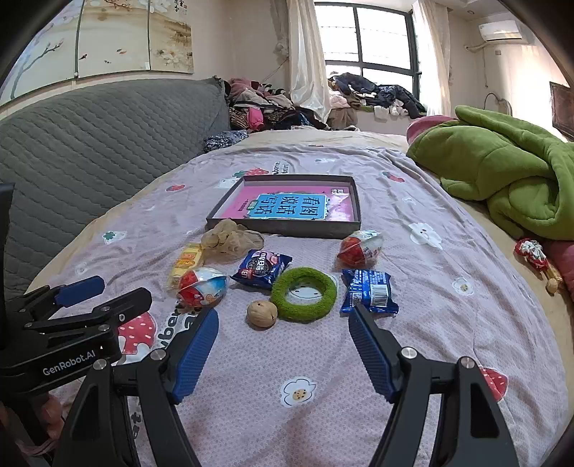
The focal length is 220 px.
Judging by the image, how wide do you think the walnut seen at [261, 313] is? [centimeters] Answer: 3.4
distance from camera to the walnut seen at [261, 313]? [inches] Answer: 8.8
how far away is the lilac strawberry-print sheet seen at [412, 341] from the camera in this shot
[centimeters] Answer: 19.7
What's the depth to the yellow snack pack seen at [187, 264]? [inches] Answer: 12.5
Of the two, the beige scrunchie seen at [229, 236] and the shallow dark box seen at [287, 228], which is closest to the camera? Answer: beige scrunchie
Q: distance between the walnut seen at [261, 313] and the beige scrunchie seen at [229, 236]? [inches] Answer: 5.9
